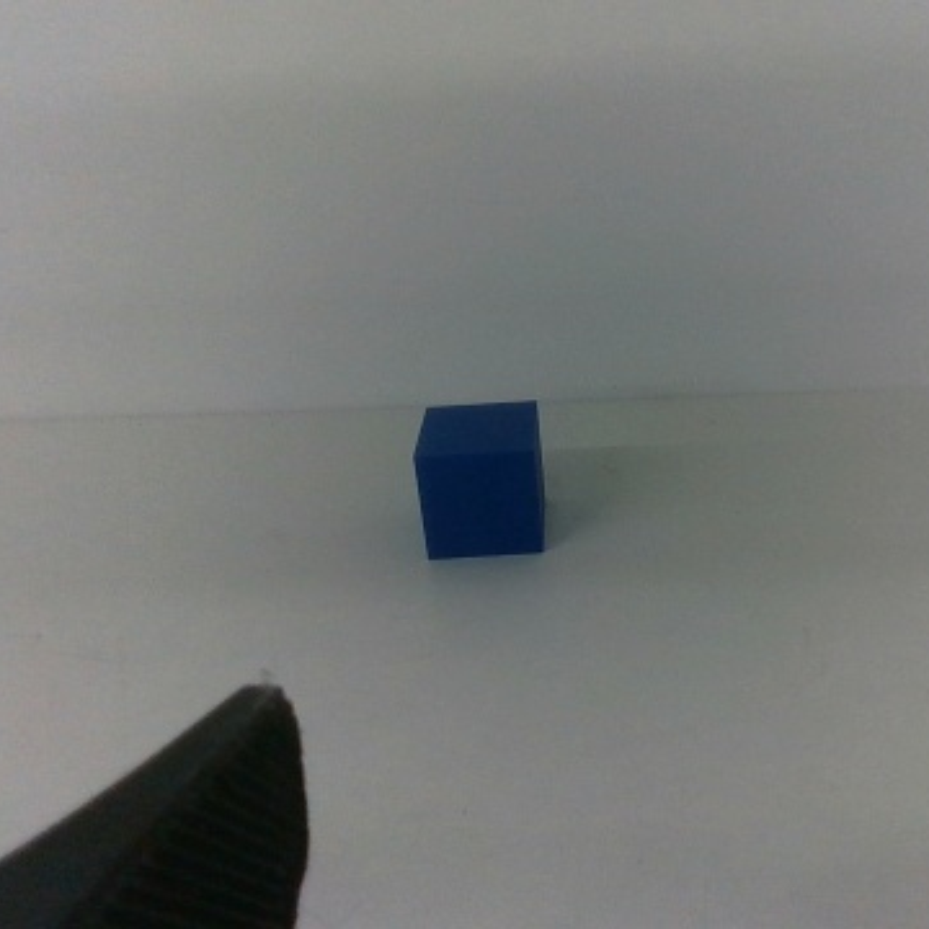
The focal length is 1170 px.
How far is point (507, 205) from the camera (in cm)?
62.2
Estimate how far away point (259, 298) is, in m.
0.649
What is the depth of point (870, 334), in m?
0.647
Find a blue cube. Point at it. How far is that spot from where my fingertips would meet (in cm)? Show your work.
Where the fingertips would meet: at (661, 773), depth: about 11.9 cm
Blue cube: at (478, 460), depth: about 48.3 cm
Ahead = object depth - fingertip depth = 48.3 - 11.9 = 36.4 cm
Right of the fingertips: about -5.6 cm
Down from the fingertips: about -3.2 cm
Straight-line distance = sqrt(ahead^2 + right^2 + down^2) = sqrt(36.4^2 + (-5.6)^2 + (-3.2)^2) = 37.0 cm
